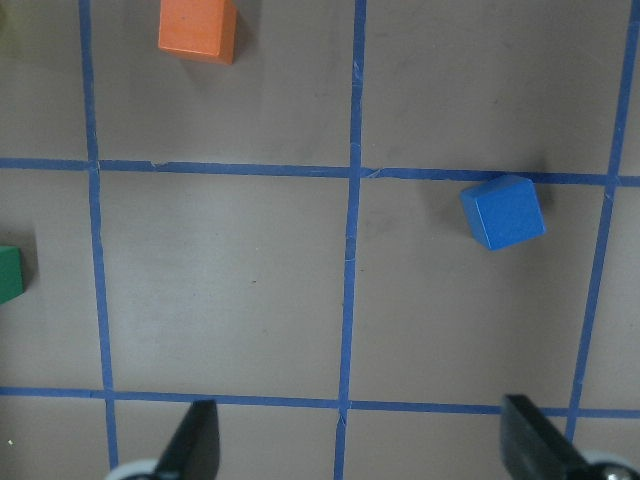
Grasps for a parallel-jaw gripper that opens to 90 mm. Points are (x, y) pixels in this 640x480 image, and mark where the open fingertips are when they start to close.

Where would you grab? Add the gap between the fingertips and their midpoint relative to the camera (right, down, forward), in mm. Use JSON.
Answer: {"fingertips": [[475, 254], [521, 164]], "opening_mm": 88, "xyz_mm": [157, -27, 414]}

